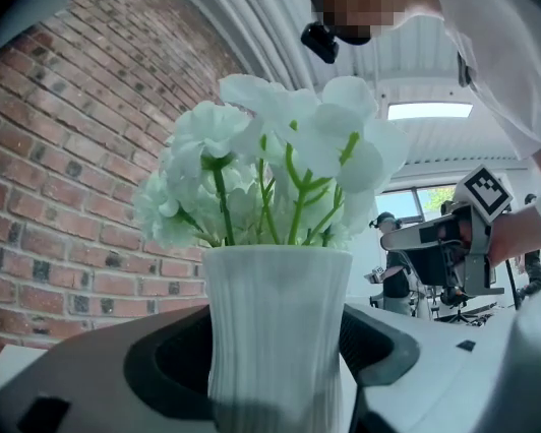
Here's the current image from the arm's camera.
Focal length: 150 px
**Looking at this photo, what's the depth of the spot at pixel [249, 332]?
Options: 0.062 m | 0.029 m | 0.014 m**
0.062 m

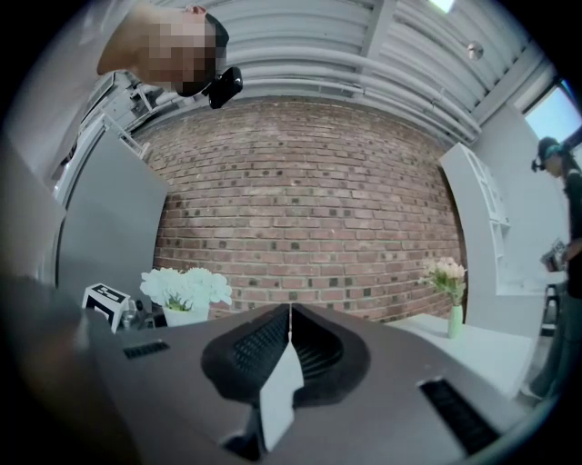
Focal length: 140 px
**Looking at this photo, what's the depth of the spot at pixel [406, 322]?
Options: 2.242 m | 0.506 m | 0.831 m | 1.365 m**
0.506 m

